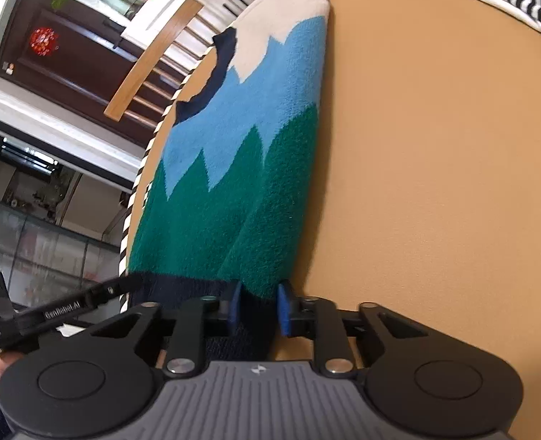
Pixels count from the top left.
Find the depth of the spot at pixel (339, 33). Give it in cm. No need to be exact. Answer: 23
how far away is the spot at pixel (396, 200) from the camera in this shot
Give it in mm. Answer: 150
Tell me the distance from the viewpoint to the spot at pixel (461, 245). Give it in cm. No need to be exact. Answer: 12
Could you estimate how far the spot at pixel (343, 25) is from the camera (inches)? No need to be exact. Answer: 9
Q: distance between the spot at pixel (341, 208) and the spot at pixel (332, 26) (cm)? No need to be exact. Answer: 23
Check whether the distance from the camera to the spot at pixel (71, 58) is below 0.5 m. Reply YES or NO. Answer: NO
